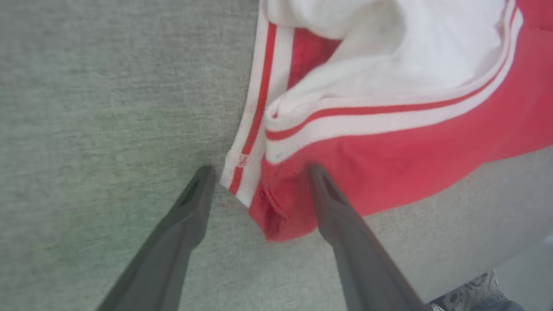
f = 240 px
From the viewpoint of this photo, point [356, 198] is 12.8 centimetres away.
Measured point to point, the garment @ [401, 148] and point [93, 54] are 14.2 centimetres apart.
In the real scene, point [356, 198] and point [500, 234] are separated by 16.9 centimetres, point to point.
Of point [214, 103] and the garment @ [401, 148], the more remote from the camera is the garment @ [401, 148].
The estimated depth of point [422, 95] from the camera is 12.0 centimetres.
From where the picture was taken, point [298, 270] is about 12.9 centimetres away.
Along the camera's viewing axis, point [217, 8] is 9.1 centimetres out.
